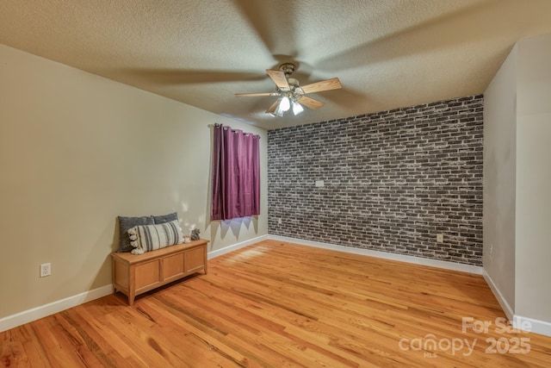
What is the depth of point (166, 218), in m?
3.207
